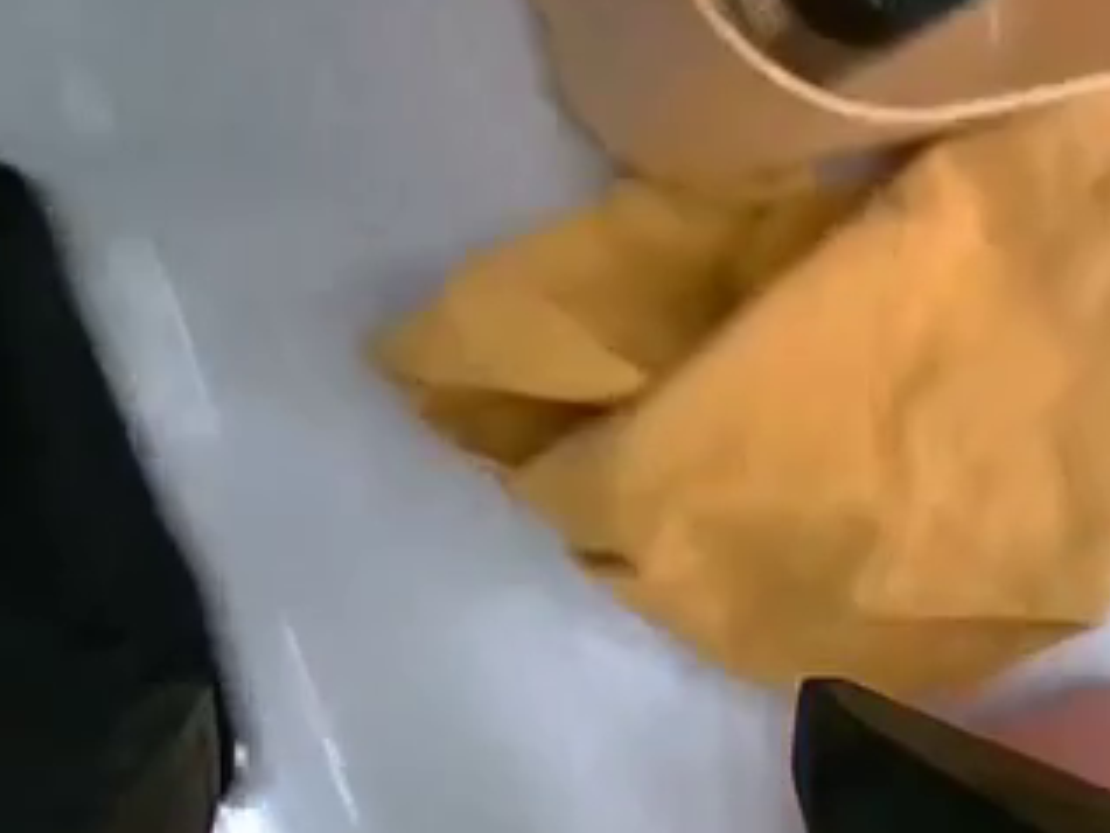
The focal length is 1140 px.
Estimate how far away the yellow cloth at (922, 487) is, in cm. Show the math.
Actual span: about 15.1 cm
Edge pixels: (860, 191), (963, 684)
Span in the image = sqrt((963 - 860)^2 + (684 - 191)^2) = 504 px
Depth = focal length * actual span / span in the image = 1140 * 15.1 / 504 = 34.2 cm
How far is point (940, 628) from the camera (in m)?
0.33
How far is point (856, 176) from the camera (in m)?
0.33
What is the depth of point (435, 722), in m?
0.34
